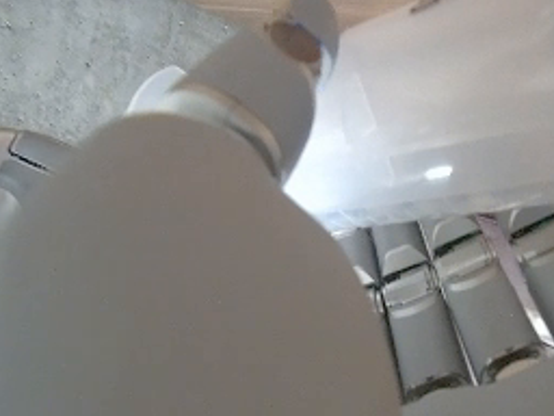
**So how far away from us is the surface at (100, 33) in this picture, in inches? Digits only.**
36.7

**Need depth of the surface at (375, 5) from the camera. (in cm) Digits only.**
60.8

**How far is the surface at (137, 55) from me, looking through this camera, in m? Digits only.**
0.972

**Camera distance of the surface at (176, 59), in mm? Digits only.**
1014

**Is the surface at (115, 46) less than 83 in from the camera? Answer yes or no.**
yes

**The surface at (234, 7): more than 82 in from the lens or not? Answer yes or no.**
no

